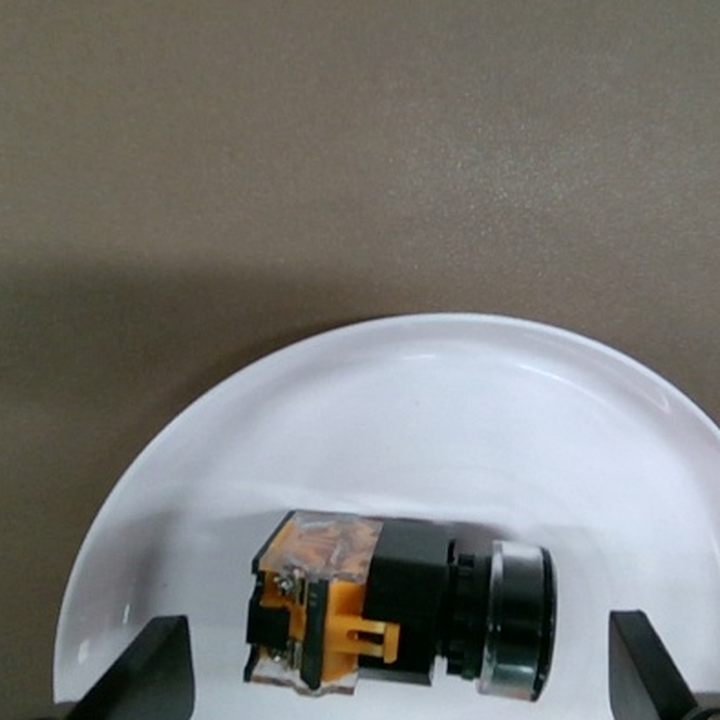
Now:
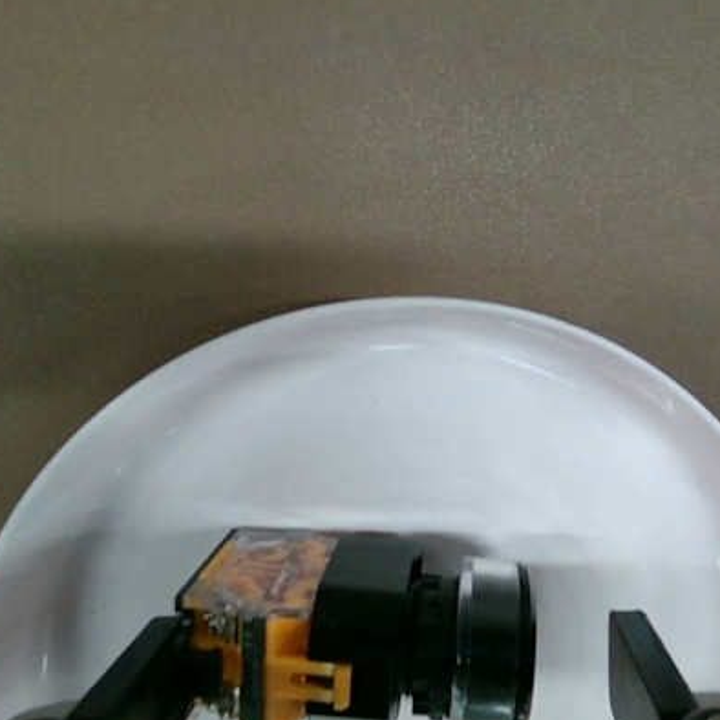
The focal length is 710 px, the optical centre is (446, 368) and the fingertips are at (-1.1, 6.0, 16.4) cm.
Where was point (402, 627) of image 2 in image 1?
[443, 595]
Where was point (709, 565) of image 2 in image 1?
[707, 554]
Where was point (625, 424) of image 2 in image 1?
[635, 429]
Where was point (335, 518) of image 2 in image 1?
[380, 504]
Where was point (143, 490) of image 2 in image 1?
[215, 478]
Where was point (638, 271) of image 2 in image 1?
[645, 294]
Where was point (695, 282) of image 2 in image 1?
[694, 304]
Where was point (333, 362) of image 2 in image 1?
[381, 369]
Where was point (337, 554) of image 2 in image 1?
[384, 534]
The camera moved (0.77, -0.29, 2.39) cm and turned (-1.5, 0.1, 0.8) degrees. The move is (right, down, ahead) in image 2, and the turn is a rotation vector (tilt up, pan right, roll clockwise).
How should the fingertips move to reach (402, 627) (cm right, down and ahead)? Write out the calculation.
Same point in image 1: (443, 595)
Lens distortion: small
Without the rotation = (443, 595) rotated by (1.5, -0.1, -0.8) degrees = (445, 575)
Parallax in y = 575 − 627 = -52 px
Pixels from centre = 575 − 368 = 207 px
Depth = (focal length × move down − pixels from centre × move ahead) ÷ parallax = (710 × (-0.29) − 207 × 2.39) ÷ (-52) = (-205.9 − 494.73) ÷ (-52) = -700.63 ÷ (-52) = 13.5 cm
Right of the camera = (x − centre x) × depth ÷ focal length = (402 − 446) × 13.5 ÷ 710 = -0.8 cm
Down from the camera = (y − centre y) × depth ÷ focal length = (627 − 368) × 13.5 ÷ 710 = 4.9 cm
From the fingertips = (right, down, depth) − fingertips = (-0.8, 4.9, 13.5) − (-1.1, 6.0, 16.4) = (0.3, -1.1, -2.9) cm
Would the fingertips close on that exact spot? maybe
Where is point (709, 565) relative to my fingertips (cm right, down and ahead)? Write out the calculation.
Same point in image 1: (707, 554)
Lens distortion: small
Without the rotation = (707, 554) rotated by (1.5, -0.1, -0.8) degrees = (706, 531)
Parallax in y = 531 − 565 = -34 px
Pixels from centre = 531 − 368 = 163 px
Depth = (focal length × move down − pixels from centre × move ahead) ÷ parallax = (710 × (-0.29) − 163 × 2.39) ÷ (-34) = (-205.9 − 389.57) ÷ (-34) = -595.47 ÷ (-34) = 17.5 cm
Right of the camera = (x − centre x) × depth ÷ focal length = (709 − 446) × 17.5 ÷ 710 = 6.5 cm
Down from the camera = (y − centre y) × depth ÷ focal length = (565 − 368) × 17.5 ÷ 710 = 4.9 cm
From the fingertips = (right, down, depth) − fingertips = (6.5, 4.9, 17.5) − (-1.1, 6.0, 16.4) = (7.6, -1.1, 1.1) cm
Would the fingertips close on that exact spot? no
